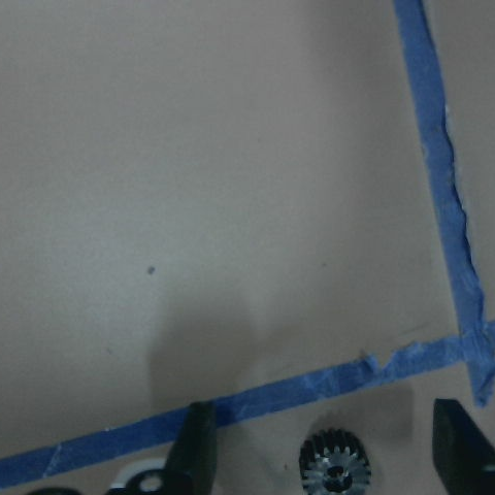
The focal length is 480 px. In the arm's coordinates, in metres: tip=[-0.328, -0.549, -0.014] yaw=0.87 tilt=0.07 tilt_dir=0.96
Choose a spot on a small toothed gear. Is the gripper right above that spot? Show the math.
Small toothed gear: pixel (334, 463)
Going straight down, the gripper lands at: (322, 420)
Offset right in the image ~ 0.002 m
Offset up in the image ~ -0.007 m
Image right, in the arm's axes = (cos(yaw), sin(yaw)) = (cos(0.87), sin(0.87)) = (0.645, 0.764)
Image up, in the arm's axes = (-sin(yaw), cos(yaw)) = (-0.764, 0.645)
Move = offset right * image right + offset up * image up = 0.002 * (0.645, 0.764) + (-0.007) * (-0.764, 0.645) = (0.007, -0.003) m
Goal = tip + move = (-0.328, -0.549) + (0.007, -0.003) = (-0.321, -0.552) m
Length of the move = sqrt(0.007**2 + (-0.003)**2) = 0.008 m
Lined up (within 0.02 m)? 0.008 < 0.02, so yes
